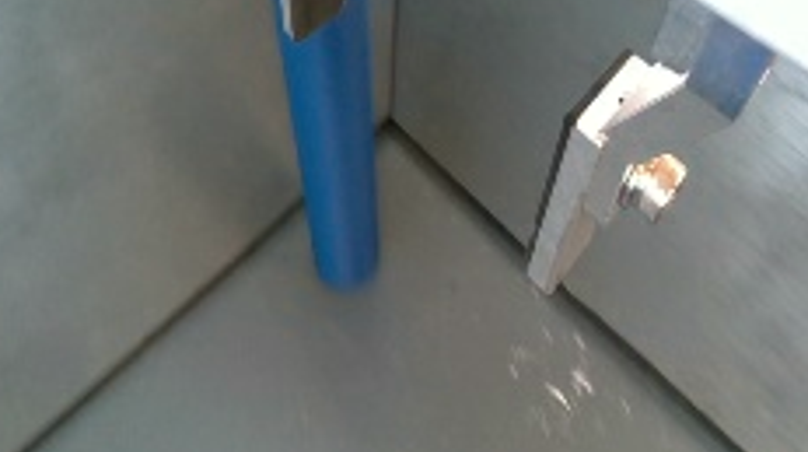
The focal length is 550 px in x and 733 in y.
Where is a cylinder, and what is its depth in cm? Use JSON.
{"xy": [327, 71], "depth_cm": 22.8}
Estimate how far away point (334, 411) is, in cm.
29.1
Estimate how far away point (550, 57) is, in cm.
32.0
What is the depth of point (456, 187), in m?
0.362
